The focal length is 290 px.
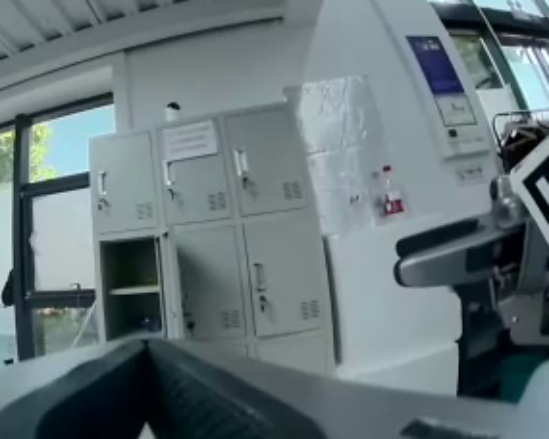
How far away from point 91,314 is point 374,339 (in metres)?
1.686

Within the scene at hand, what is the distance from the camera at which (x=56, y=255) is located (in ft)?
5.308

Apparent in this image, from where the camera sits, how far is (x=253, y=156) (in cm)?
117.0

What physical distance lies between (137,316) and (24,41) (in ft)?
6.723

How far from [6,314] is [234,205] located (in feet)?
6.436

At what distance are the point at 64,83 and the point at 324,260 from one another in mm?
1959

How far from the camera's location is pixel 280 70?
1.758m

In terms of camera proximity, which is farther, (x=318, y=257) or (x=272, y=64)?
(x=272, y=64)

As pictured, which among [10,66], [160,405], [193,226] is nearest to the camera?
[160,405]

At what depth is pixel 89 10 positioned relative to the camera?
1.333 metres

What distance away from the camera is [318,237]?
3.831 feet

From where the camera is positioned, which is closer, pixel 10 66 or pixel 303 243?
pixel 303 243

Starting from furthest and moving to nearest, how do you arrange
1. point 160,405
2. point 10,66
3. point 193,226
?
point 10,66, point 193,226, point 160,405

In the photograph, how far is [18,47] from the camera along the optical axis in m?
1.294

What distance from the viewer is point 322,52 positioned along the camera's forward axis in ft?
5.999

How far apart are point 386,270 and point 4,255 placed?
240.0 centimetres

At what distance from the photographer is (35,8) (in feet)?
3.651

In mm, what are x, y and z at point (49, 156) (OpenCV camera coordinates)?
(-1674, -488, 1725)

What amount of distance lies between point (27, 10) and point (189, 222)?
173.7 cm

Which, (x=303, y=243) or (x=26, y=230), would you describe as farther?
(x=26, y=230)

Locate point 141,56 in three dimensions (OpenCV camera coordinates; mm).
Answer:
(-799, -1103, 1626)

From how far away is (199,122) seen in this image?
1151 mm

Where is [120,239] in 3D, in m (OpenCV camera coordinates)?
(-0.593, 0.089, 1.037)
